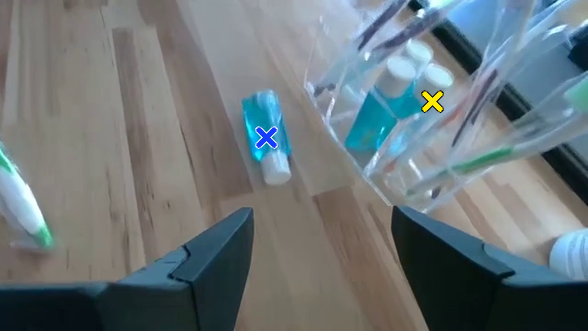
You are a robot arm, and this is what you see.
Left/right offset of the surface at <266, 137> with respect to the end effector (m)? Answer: I'd say 0.04 m to the left.
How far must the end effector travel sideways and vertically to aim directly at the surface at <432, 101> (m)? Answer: It needs 0.08 m to the right and 0.02 m up.
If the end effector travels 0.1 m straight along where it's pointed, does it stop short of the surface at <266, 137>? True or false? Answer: true
